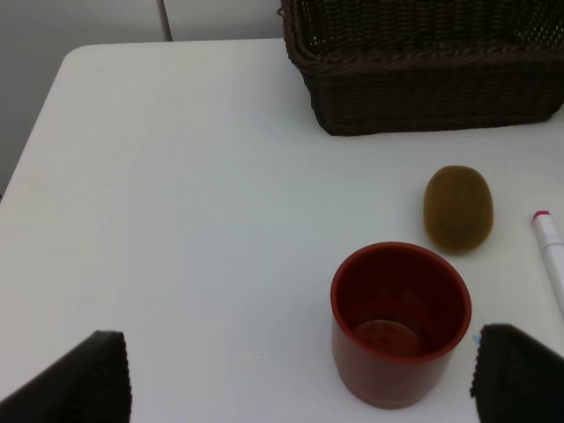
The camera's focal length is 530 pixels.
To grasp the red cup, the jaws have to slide right.
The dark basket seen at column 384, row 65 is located 14.7 in from the end effector's fingertips.
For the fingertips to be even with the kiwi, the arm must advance 12.0 in.
